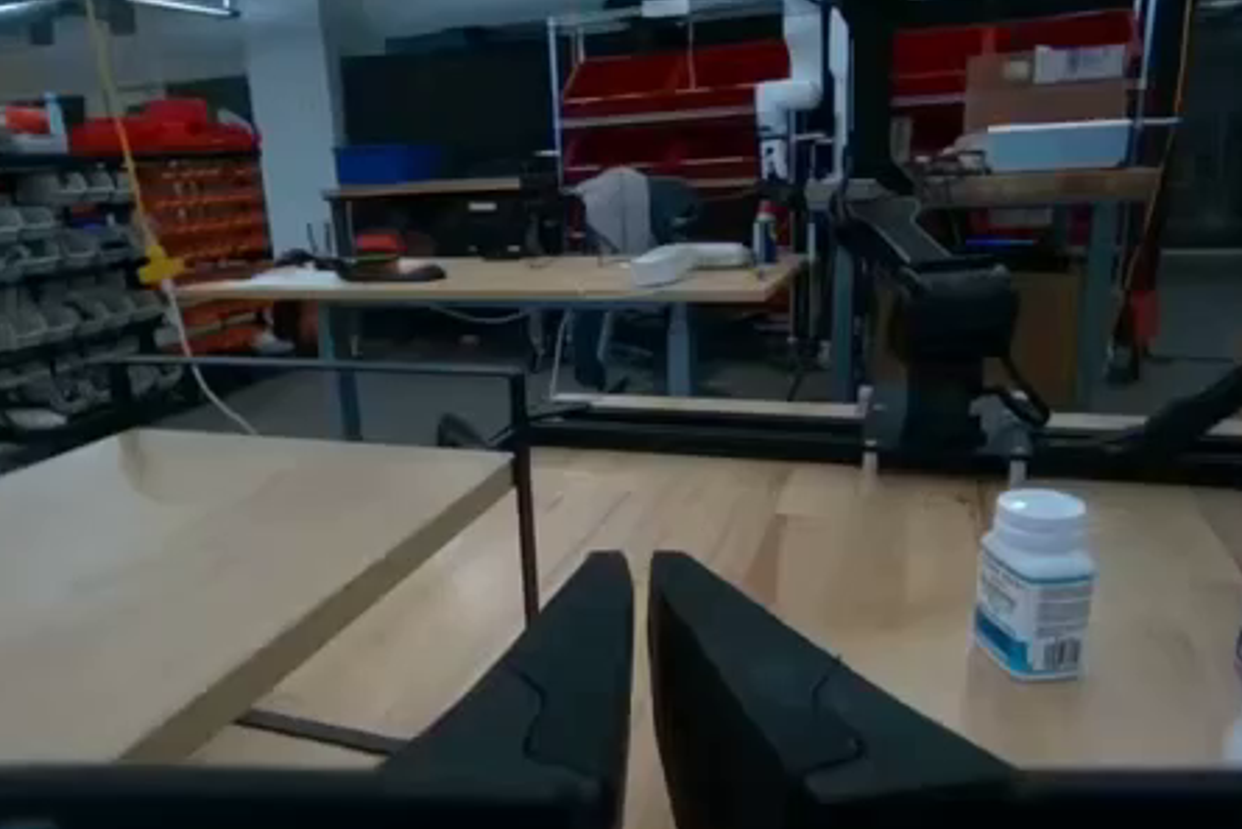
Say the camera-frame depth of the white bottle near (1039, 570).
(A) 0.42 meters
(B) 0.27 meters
(A) 0.42 meters
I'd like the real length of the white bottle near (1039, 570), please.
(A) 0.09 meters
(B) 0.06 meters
(A) 0.09 meters
